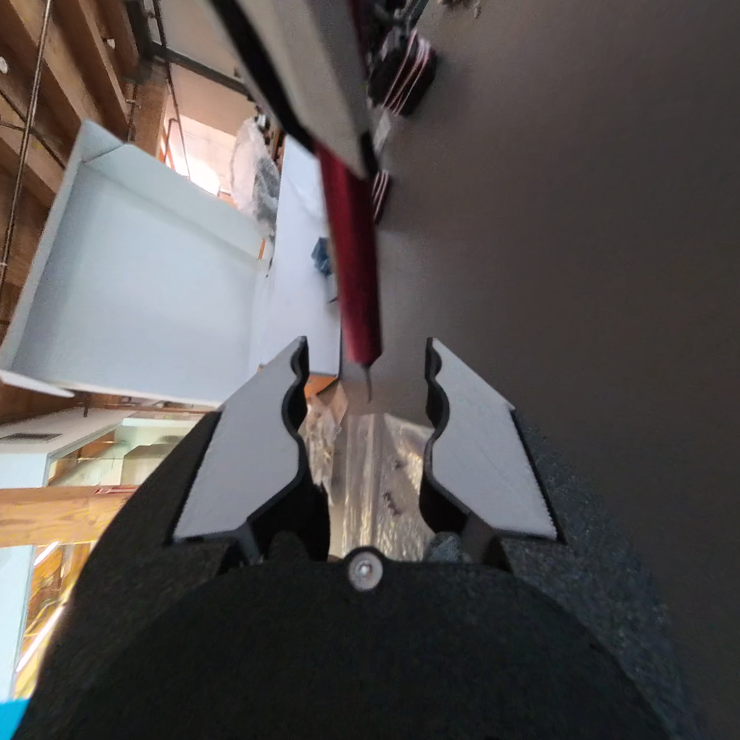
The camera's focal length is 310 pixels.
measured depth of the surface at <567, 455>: 4.5 inches.
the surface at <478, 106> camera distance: 7.4 inches.
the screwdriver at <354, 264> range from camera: 4.9 inches.
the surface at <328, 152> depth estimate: 4.0 inches.
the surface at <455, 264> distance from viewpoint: 7.4 inches.
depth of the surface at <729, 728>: 2.9 inches.
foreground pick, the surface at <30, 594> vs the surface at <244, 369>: The surface at <244, 369>.
